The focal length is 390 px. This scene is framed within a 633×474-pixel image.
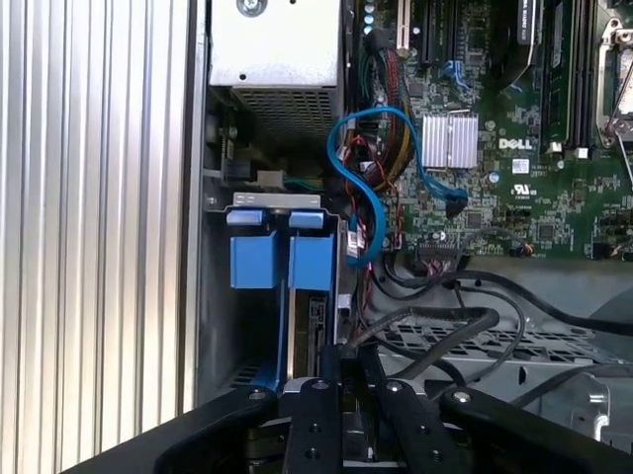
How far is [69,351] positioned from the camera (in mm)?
364

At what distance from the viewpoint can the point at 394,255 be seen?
33.2 centimetres

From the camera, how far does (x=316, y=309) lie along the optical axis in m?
0.200

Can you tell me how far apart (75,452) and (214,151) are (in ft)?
1.104

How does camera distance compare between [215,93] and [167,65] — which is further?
[167,65]

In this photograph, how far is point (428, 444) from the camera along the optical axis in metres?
0.081

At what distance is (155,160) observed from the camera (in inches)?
14.21

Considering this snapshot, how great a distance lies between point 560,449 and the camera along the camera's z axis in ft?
0.262

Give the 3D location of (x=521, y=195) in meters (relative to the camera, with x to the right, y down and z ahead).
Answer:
(0.169, -0.039, 0.320)

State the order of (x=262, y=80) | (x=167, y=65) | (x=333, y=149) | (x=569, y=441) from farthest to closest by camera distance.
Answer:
(x=167, y=65) → (x=333, y=149) → (x=262, y=80) → (x=569, y=441)

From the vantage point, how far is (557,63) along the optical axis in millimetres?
299

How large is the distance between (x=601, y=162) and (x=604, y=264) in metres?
0.084

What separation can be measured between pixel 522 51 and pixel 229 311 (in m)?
0.255

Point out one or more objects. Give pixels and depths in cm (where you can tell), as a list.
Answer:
- disk [315, 319]: 20.1 cm
- blue data cable [368, 188]

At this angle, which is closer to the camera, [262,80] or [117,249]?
[262,80]

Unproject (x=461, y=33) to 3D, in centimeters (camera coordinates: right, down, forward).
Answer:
(12.0, -17.2, 31.8)

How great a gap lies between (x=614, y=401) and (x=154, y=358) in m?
0.341

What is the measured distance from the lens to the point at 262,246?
19.7cm
